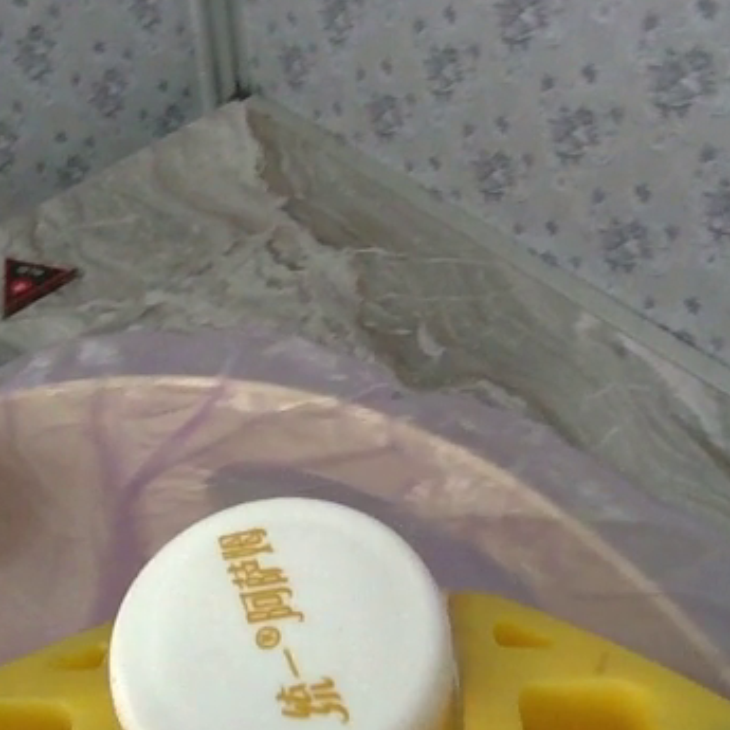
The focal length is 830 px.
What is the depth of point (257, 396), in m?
0.180
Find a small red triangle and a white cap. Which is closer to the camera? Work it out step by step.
Small red triangle: at (30, 282), depth ≈ 63.2 cm
White cap: at (284, 663), depth ≈ 6.6 cm
Compare the depths: 6.6 < 63.2
Closer: white cap
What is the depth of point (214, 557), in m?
0.075
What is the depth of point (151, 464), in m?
0.200
